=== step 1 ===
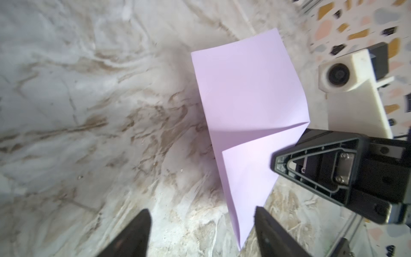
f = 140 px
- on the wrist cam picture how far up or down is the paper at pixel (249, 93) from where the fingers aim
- 5.8 cm up
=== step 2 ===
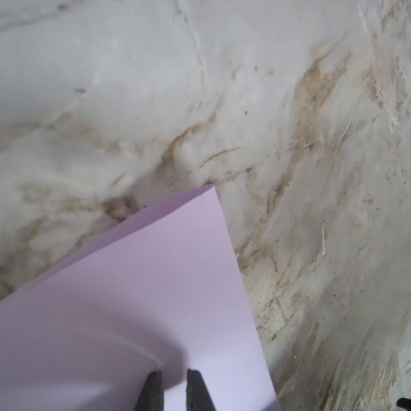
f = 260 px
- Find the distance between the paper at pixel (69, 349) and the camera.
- ~7.5 cm
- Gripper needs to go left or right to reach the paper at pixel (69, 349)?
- left
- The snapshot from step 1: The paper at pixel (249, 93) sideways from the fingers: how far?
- 4.7 cm to the right
